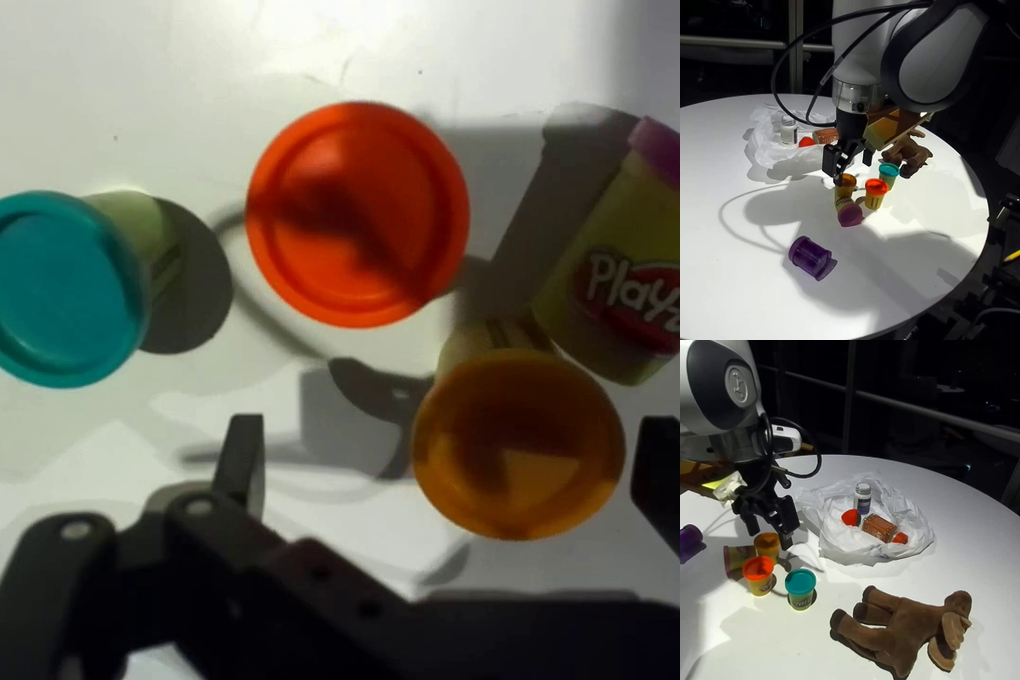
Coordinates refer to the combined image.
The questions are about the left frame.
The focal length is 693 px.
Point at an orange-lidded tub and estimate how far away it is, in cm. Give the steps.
Pixel: (517, 463)
Edge pixels: (436, 508), (580, 368)
Size in pixels = √((580 − 436)² + (508 − 368)²) = 201 px
True size ≈ 5.1 cm
Depth = focal length × true size ÷ size in pixels = 693 × 5.1 ÷ 201 = 17.6 cm
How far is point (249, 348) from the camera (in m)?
0.23
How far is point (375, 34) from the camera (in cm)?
19.1
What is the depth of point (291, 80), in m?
0.20
